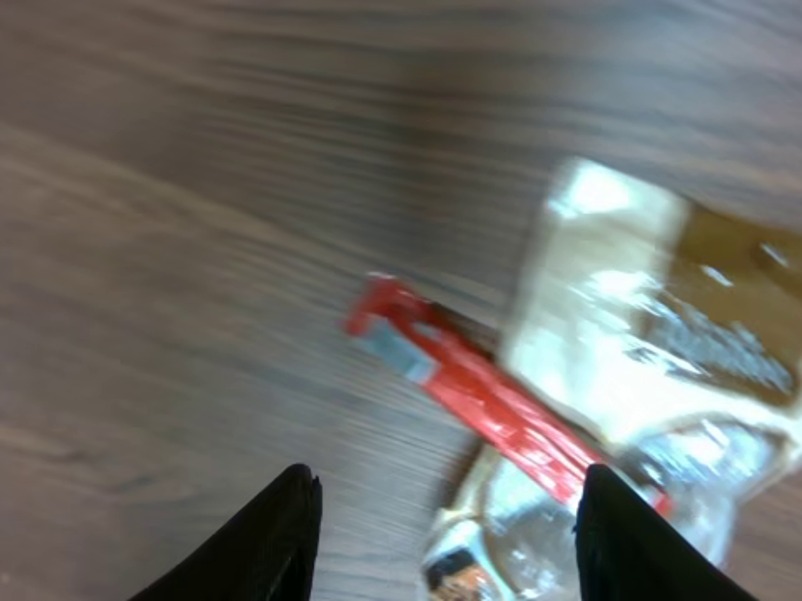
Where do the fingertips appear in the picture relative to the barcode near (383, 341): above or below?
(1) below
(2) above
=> 1
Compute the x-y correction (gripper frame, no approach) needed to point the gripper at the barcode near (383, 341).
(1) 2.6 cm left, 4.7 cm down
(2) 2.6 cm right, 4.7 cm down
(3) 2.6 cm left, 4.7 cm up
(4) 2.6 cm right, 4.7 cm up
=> 1
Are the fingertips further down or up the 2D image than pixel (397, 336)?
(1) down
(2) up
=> 1
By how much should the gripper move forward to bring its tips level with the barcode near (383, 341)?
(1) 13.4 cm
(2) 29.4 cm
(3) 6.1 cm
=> 1
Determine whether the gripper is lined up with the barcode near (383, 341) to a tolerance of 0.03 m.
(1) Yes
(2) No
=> 2
